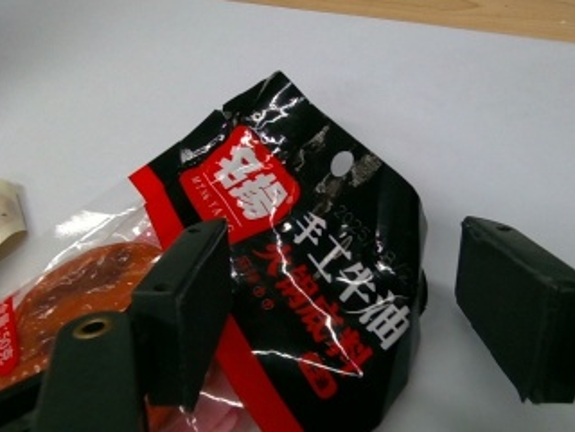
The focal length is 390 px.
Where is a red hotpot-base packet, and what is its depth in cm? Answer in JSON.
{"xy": [270, 170], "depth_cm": 12.5}
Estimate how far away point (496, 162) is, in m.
0.138
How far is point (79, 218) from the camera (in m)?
0.163
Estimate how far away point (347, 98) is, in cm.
17.6
